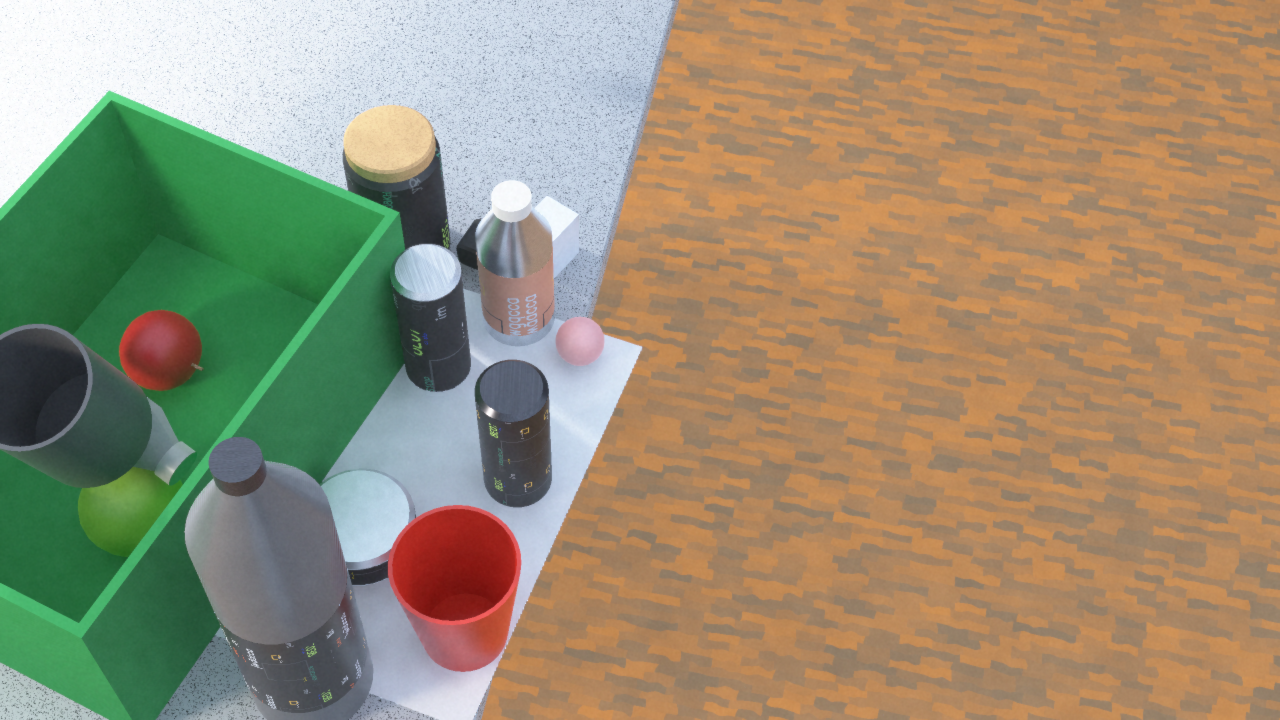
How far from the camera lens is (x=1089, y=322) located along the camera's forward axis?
8.069 feet

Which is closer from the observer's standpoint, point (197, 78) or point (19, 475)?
point (19, 475)

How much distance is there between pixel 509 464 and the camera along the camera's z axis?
1.215 m

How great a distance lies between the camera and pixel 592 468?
2300mm

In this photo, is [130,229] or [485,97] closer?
[130,229]

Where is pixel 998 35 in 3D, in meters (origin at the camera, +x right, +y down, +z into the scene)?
(0.604, -0.547, 2.784)

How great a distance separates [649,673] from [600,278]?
33.88 inches

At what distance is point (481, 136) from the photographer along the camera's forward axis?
1.484 metres

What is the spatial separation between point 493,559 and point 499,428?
94 mm

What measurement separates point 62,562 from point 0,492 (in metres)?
0.083

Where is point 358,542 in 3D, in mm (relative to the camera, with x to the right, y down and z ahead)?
(-207, 134, 1215)

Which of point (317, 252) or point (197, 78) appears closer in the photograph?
point (317, 252)

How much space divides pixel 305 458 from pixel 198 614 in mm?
140

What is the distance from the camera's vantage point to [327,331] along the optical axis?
118.1 centimetres

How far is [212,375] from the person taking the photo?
1331 mm

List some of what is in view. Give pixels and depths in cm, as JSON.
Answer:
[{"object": "ball", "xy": [580, 341], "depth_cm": 131.8}, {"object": "can", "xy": [514, 432], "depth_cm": 117.7}]

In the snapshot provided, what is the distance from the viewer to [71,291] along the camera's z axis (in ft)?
4.337

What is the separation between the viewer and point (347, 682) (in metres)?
1.135
